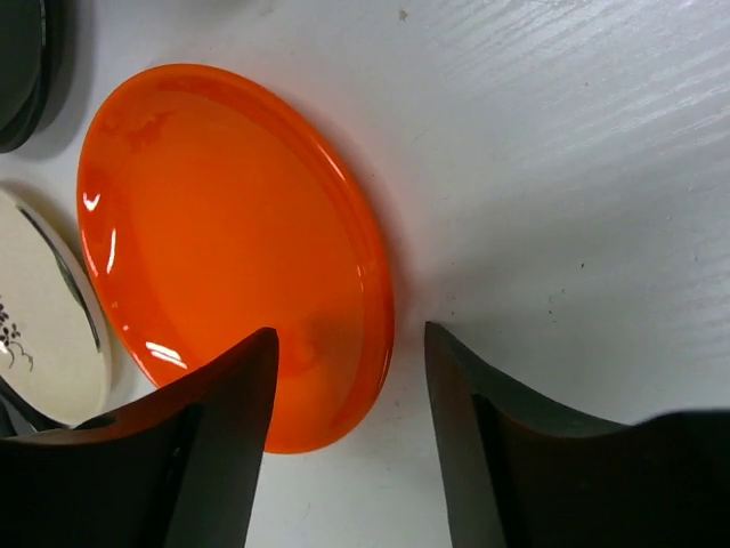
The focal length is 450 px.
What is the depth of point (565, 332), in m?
0.129
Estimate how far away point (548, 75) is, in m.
0.109
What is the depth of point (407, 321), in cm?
15.3
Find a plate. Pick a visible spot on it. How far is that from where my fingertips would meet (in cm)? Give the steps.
Where the fingertips would meet: pixel (351, 335), depth ≈ 14.9 cm
Plate: pixel (229, 225), depth ≈ 17.3 cm
Forward = object depth - fingertip depth = 17.3 - 14.9 = 2.4 cm
Right of the fingertips ≈ -4.8 cm
Down from the fingertips ≈ -3.9 cm
Distance = √(forward² + right² + down²) = √(2.4² + (-4.8)² + (-3.9)²) = 6.6 cm
